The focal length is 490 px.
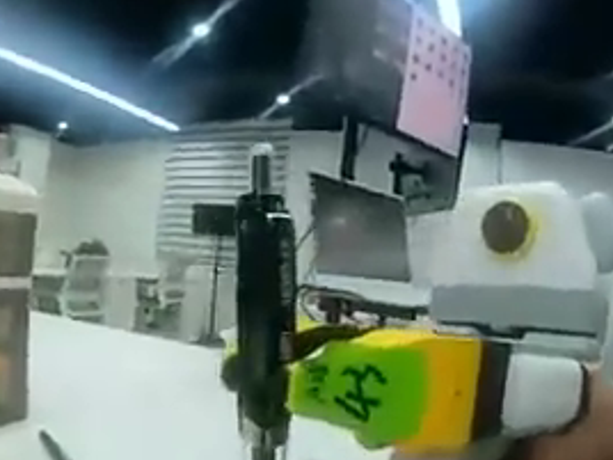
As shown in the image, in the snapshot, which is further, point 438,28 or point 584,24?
point 584,24

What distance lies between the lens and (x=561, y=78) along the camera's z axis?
3468 mm

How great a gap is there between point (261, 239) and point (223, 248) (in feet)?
16.72

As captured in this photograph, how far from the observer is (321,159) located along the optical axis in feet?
16.68

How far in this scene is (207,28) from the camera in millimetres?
3526

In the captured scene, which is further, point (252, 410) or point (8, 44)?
point (8, 44)

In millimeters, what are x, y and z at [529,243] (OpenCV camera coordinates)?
(89, 3, 178)

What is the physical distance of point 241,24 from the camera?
3492 mm

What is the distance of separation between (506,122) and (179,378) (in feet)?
14.90

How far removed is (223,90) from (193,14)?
1323 mm

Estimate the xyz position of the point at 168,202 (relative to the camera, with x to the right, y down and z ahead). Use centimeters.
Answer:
(-155.6, -33.1, 531.6)

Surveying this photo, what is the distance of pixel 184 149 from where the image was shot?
539.2cm

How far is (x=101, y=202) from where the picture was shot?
5442 millimetres

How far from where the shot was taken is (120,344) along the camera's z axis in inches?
33.87

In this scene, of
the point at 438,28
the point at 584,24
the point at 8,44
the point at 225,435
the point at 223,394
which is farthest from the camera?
the point at 8,44

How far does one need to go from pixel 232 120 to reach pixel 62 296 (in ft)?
9.02

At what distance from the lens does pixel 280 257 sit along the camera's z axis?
0.309 feet
